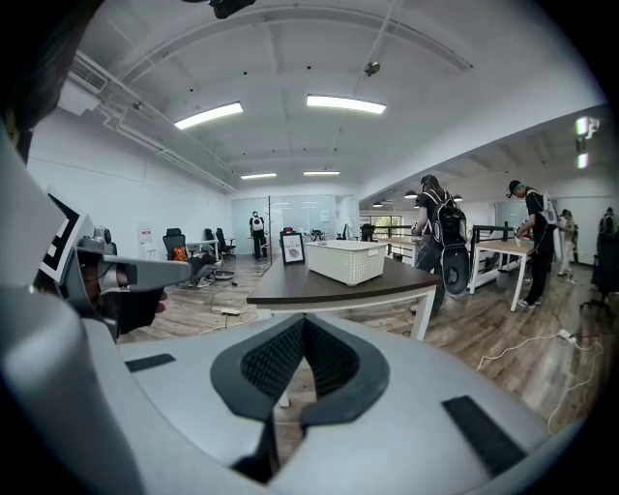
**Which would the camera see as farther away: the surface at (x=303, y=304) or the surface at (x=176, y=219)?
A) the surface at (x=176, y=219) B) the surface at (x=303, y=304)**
A

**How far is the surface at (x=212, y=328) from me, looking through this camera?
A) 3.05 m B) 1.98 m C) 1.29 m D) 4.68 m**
C

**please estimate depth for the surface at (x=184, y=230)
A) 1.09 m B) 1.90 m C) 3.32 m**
C

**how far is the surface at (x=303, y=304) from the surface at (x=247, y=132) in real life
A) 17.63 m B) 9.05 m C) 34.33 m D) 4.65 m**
D

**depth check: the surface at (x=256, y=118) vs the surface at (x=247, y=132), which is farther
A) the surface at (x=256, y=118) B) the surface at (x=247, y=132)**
B

